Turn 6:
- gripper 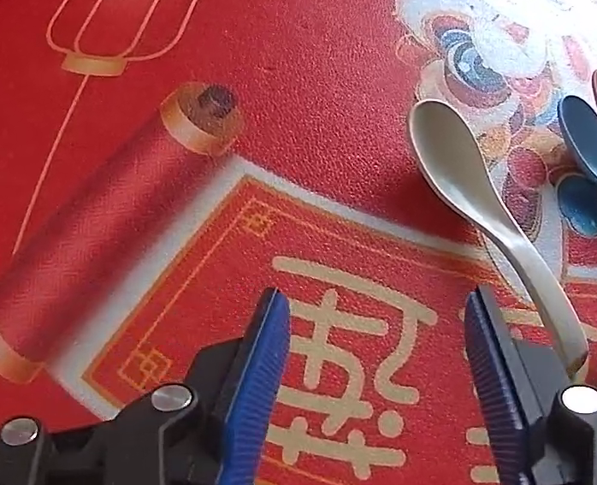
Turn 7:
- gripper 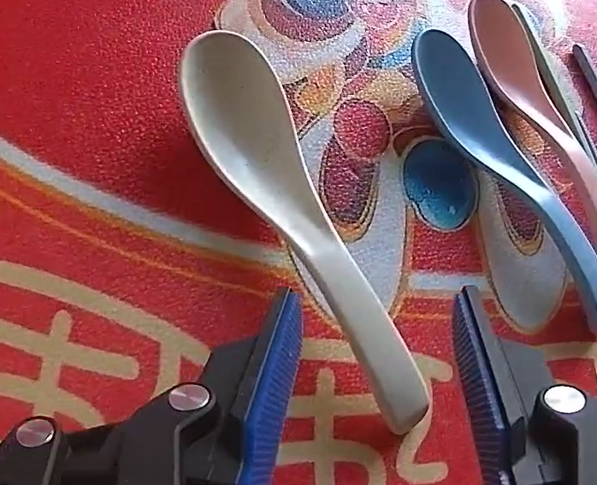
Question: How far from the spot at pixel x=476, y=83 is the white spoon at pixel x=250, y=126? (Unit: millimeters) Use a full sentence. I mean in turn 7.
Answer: As the crow flies, the white spoon at pixel x=250, y=126 to the spot at pixel x=476, y=83 is 100 millimetres.

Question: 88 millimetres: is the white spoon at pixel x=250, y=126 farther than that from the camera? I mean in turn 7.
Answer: yes

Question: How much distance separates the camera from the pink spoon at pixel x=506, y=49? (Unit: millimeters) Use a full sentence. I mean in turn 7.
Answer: The pink spoon at pixel x=506, y=49 has a depth from the camera of 218 millimetres.

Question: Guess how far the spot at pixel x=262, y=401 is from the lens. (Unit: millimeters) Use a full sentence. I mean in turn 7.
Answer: The spot at pixel x=262, y=401 lies at roughly 85 millimetres from the camera.

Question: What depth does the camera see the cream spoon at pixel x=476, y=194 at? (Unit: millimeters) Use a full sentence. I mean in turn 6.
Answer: The distance from the camera to the cream spoon at pixel x=476, y=194 is 238 millimetres.

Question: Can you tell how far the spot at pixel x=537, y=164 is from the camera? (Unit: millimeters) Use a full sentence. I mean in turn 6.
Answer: The image puts the spot at pixel x=537, y=164 at a depth of 263 millimetres.

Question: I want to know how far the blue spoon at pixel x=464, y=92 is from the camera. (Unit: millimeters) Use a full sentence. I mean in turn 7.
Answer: Along the camera's viewing axis, the blue spoon at pixel x=464, y=92 is 201 millimetres out.

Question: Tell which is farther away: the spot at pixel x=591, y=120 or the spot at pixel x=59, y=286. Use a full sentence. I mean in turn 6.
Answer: Of the two, the spot at pixel x=591, y=120 and the spot at pixel x=59, y=286, the farther is the spot at pixel x=591, y=120.

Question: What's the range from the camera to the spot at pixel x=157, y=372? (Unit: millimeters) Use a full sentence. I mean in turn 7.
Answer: In camera coordinates, the spot at pixel x=157, y=372 has a depth of 155 millimetres.

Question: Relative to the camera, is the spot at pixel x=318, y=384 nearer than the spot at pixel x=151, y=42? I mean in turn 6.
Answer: yes

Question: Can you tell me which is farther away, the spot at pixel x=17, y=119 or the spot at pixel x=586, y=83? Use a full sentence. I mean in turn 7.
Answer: When the spot at pixel x=17, y=119 and the spot at pixel x=586, y=83 are compared by camera distance, the farther is the spot at pixel x=586, y=83.

